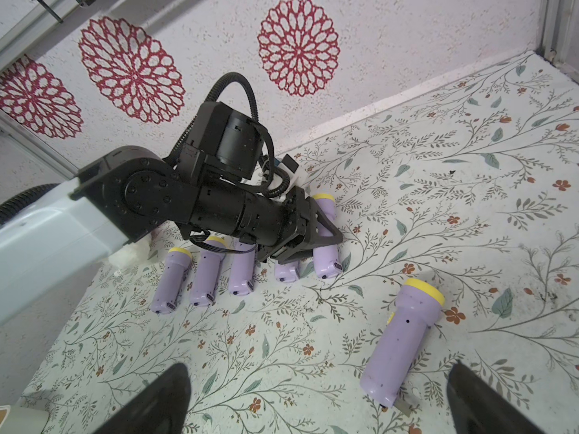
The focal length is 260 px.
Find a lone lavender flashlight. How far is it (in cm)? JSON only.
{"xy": [402, 346], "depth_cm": 26.4}
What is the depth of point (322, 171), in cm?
55.7
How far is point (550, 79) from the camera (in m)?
0.43
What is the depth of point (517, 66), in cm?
49.0
